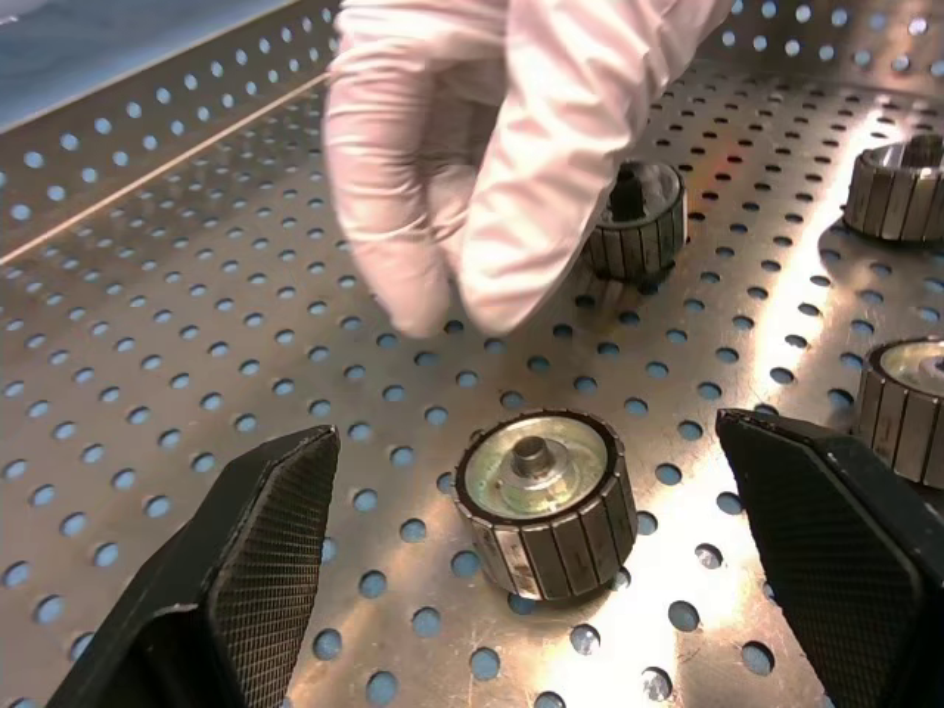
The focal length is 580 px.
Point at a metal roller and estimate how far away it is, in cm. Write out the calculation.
Location: (542, 494)
Edges: (467, 521), (630, 489)
Size in pixels = sqrt((630 - 467)^2 + (521 - 489)^2) = 166 px
Real size: about 4.1 cm
Depth = focal length * real size / size in pixels = 580 * 4.1 / 166 = 14.3 cm
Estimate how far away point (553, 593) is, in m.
0.144
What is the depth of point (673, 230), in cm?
22.8
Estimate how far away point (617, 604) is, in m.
0.156
